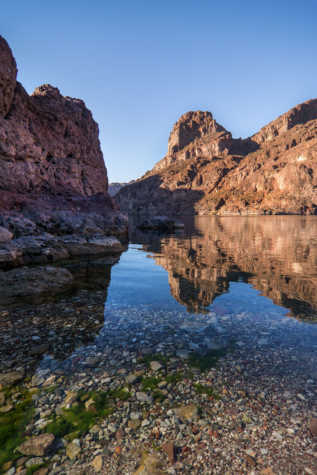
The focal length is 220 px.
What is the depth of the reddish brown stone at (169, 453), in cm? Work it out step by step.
Edge pixels: (162, 444), (172, 463)
Actual size: about 26.0 cm
Apparent size = sqrt((172 - 162)^2 + (463 - 444)^2) = 21 px
Distance from the camera = focal length * actual size / apparent size = 220 * 26.0 / 21 = 272.4 cm
